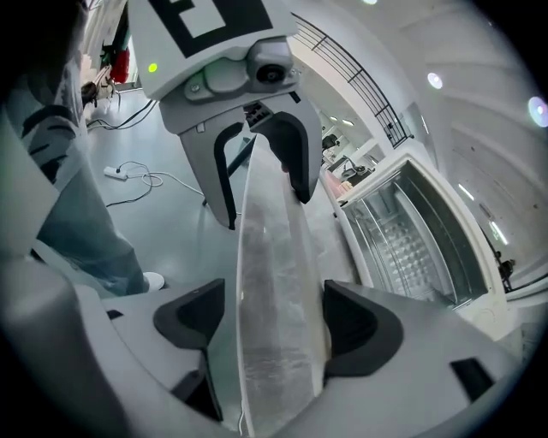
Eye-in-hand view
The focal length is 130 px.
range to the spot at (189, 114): 9 centimeters
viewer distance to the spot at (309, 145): 12 centimeters
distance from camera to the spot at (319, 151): 13 centimeters
